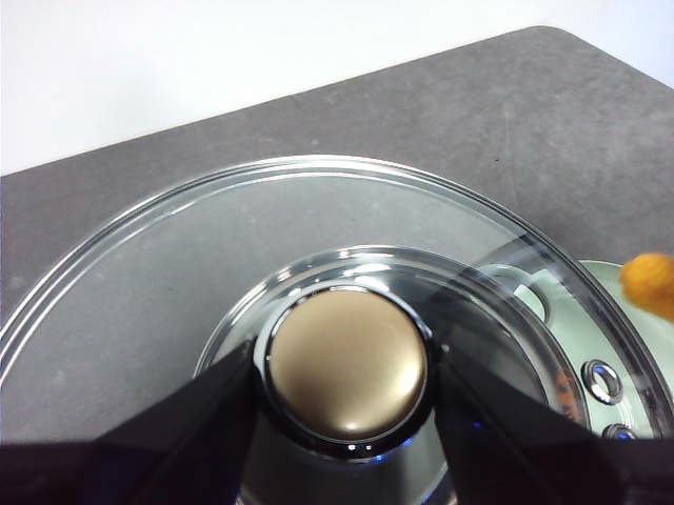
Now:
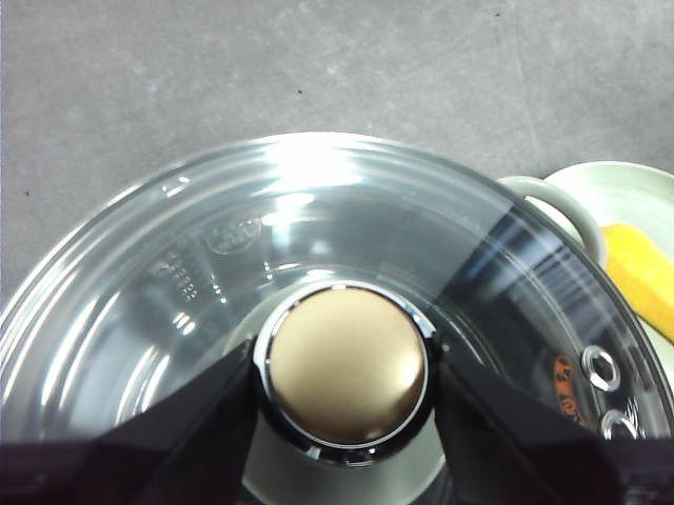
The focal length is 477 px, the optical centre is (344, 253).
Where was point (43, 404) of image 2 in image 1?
hidden
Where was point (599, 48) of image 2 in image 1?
[576, 182]
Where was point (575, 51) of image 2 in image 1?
[557, 184]
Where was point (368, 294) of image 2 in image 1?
moved
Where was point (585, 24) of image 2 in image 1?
[563, 166]
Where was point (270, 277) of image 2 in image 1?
hidden
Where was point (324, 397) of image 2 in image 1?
moved
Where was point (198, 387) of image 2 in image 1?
on the gripper
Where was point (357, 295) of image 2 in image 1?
moved
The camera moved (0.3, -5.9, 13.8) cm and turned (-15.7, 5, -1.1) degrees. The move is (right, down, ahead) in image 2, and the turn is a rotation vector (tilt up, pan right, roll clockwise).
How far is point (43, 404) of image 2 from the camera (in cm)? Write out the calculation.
Same point in image 1: hidden, so can't triangulate
Depth ≈ 17.5 cm
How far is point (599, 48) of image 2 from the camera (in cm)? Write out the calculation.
Same point in image 1: (576, 182)
Lens distortion: small
With the camera's turn undone = (576, 182) rotated by (15.7, -5, 1.1) degrees = (545, 49)
Disparity in x = 545 - 599 = -54 px
Pixels from centre = 545 - 344 = 201 px
Depth = (focal length × move right - pixels from centre × move ahead) / disparity = (477 × 0.3 - 201 × 13.8) / (-54) = (143.1 - 2773.8) / (-54) = -2630.7 / (-54) = 48.7 cm
